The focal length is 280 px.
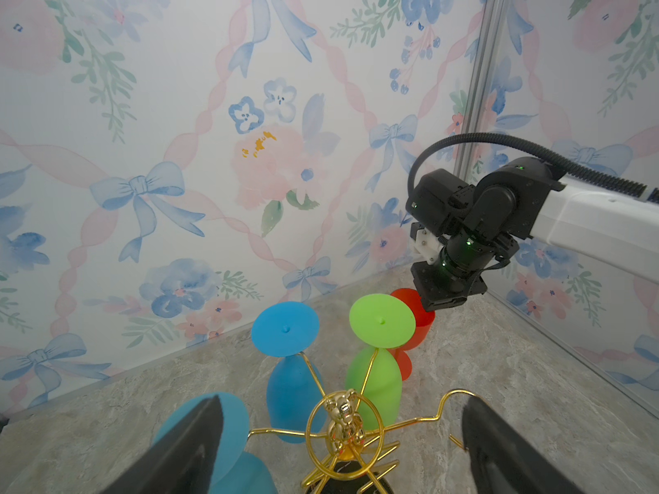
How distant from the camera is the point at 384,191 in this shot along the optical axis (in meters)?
0.75

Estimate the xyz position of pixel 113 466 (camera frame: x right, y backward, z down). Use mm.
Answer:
(-369, -487, 354)

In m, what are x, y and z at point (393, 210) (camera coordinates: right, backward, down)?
(0.186, -0.794, -0.098)

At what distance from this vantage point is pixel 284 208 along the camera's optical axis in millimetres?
653

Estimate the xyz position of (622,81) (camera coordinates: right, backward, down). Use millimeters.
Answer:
(519, -468, -274)

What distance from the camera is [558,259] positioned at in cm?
63.3

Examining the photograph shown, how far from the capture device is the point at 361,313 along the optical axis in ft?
1.04

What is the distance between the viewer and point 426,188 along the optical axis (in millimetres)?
359

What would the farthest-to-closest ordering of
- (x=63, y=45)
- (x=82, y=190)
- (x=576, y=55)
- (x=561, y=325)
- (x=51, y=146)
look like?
(x=561, y=325) → (x=576, y=55) → (x=82, y=190) → (x=51, y=146) → (x=63, y=45)

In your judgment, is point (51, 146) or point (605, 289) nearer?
point (51, 146)

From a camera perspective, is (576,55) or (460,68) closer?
(576,55)

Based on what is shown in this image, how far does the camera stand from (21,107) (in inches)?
16.33

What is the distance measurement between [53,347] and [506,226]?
0.82 m

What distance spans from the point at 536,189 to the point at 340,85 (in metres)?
0.46

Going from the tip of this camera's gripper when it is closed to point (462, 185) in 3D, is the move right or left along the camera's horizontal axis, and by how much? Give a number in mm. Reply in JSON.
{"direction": "right", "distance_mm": 168}

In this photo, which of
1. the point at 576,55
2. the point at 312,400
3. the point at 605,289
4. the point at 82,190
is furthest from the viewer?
the point at 605,289

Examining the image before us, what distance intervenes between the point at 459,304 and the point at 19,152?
68.9 cm

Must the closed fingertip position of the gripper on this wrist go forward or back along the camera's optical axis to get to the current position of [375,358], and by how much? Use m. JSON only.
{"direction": "forward", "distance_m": 0.216}

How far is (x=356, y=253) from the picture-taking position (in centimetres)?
80.6

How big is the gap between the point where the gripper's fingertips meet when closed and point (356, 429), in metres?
0.16

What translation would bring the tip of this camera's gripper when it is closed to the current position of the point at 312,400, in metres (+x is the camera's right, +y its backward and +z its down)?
(-0.025, -0.251, 0.129)

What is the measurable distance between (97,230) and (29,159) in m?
0.13

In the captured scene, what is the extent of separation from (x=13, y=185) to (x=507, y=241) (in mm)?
702

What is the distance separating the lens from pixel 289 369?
1.114 ft

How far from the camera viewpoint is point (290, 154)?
1.984ft

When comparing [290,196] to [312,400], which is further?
[290,196]

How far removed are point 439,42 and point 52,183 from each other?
79.1 cm
